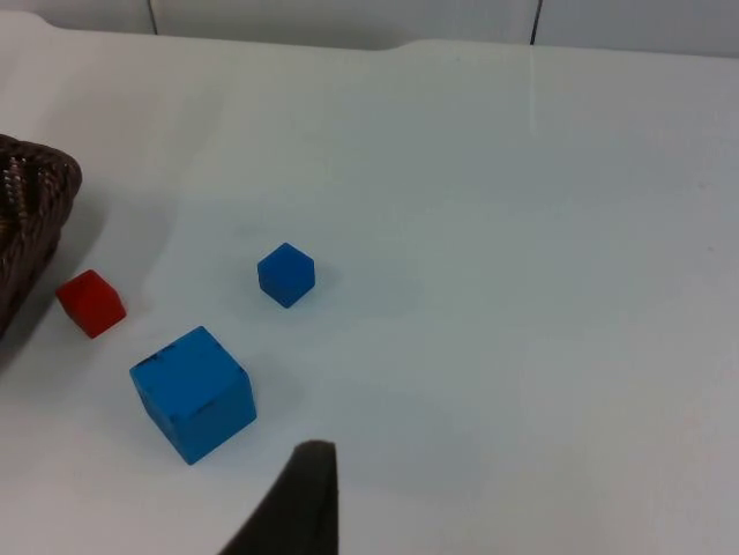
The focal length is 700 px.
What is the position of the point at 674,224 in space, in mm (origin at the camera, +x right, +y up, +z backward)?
(240, 57, -556)

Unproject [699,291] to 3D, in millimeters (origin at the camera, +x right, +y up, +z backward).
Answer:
(238, 4, -511)

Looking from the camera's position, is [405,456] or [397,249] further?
[397,249]

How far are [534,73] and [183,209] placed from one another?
0.368 m

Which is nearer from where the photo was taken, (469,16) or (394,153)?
(394,153)

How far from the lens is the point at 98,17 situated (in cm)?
75.5

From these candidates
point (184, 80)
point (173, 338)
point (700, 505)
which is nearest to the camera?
point (700, 505)

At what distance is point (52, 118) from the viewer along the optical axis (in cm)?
63.7

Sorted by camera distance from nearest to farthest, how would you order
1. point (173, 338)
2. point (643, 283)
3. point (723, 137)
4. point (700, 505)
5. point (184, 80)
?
point (700, 505)
point (173, 338)
point (643, 283)
point (723, 137)
point (184, 80)

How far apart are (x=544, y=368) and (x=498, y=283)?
0.078 metres

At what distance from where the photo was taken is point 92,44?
0.718 m

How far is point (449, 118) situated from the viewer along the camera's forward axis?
2.119 ft

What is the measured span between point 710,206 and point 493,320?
22.2 cm

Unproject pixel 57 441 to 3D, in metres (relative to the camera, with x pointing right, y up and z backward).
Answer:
(-0.188, -0.087, -0.429)

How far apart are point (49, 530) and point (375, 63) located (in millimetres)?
512

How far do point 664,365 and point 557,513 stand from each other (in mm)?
135

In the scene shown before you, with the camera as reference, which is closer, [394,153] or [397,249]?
[397,249]

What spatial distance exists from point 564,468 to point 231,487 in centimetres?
19.6

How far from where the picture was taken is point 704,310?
1.640 ft

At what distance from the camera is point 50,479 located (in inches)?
16.26

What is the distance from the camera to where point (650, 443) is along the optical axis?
0.431 m

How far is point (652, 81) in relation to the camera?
0.687m

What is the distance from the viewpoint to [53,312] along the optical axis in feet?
1.617
